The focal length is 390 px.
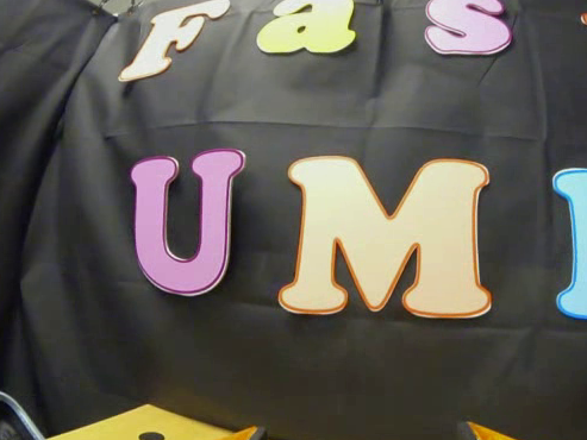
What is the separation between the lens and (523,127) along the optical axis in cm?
62.8

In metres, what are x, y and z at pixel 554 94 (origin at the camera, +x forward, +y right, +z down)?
(0.618, 0.514, -0.318)

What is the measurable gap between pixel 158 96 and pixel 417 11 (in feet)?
2.214

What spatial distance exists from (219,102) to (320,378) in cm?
69.7

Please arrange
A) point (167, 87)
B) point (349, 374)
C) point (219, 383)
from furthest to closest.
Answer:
point (167, 87)
point (219, 383)
point (349, 374)

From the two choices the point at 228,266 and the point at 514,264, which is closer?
the point at 514,264

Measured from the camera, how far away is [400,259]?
0.633 meters

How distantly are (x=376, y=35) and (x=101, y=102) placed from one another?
2.528 ft

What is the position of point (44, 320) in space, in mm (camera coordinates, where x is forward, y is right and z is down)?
(873, -716, 280)

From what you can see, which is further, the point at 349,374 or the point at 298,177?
the point at 298,177

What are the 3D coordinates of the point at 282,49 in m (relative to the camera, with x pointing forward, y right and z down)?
(0.840, -0.044, -0.466)

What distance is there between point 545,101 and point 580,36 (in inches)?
11.07

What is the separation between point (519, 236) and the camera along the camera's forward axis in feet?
1.912

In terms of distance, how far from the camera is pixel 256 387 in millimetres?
683

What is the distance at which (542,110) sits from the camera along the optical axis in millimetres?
622

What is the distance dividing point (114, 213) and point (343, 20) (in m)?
0.747

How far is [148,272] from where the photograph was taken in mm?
786

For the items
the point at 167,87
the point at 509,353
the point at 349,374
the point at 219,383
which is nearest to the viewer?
the point at 509,353

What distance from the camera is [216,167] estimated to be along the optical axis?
0.757m

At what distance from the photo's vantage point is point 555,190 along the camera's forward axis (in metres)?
0.579

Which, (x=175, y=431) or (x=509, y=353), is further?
(x=175, y=431)

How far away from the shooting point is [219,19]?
945 millimetres

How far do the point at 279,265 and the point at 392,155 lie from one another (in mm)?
312
